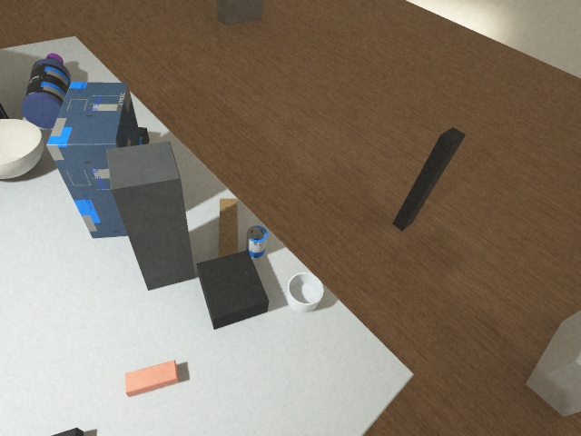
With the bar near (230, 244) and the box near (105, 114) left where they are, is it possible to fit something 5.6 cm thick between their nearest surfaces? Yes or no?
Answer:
Yes
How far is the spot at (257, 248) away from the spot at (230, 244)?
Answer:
4.6 cm
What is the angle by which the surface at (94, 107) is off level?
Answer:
0 deg
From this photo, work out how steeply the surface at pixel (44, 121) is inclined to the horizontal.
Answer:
90 deg
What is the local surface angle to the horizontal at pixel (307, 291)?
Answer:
1 deg
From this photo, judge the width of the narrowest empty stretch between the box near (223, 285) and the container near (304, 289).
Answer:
2.9 cm
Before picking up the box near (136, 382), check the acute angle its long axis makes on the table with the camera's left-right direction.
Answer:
18 deg
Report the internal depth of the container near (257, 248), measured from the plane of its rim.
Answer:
3.4 cm
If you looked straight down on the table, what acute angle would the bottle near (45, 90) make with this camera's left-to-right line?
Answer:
72 deg
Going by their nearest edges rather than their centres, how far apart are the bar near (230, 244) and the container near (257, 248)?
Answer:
1.2 cm
